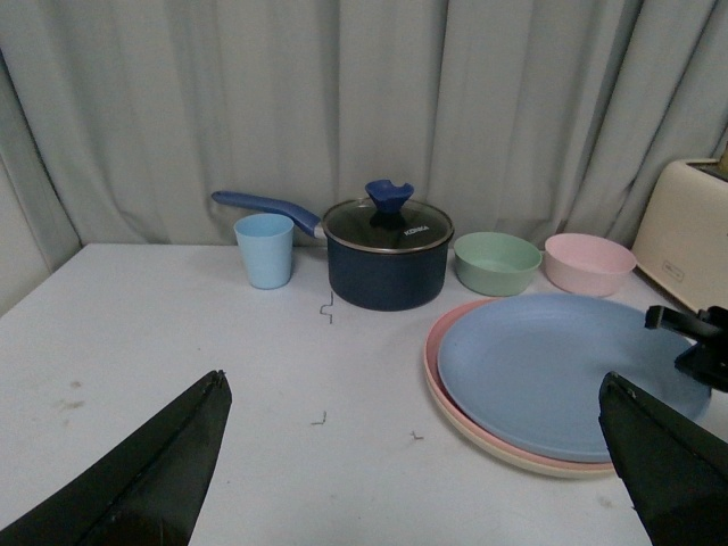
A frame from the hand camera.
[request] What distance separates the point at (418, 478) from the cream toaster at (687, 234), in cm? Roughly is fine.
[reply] 48 centimeters
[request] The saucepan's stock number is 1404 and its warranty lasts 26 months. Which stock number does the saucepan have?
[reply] 1404
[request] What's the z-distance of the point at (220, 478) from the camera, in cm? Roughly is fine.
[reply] 36 centimeters
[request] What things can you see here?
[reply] There's a saucepan with a lid, a cup, two bowls, some stacked plates, a cream appliance at the right edge, a black object by the plates, a white table, a curtain and the gripper's dark fingers.
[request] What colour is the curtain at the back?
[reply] Light grey
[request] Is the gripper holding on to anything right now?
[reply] No, nothing is between its fingers.
